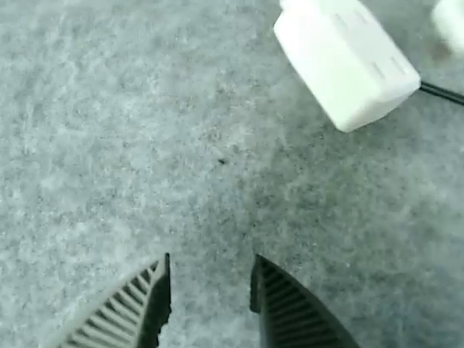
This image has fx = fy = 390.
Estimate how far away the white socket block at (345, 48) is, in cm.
13.4
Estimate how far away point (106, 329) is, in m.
0.091
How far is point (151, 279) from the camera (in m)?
0.112
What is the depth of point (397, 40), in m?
0.151
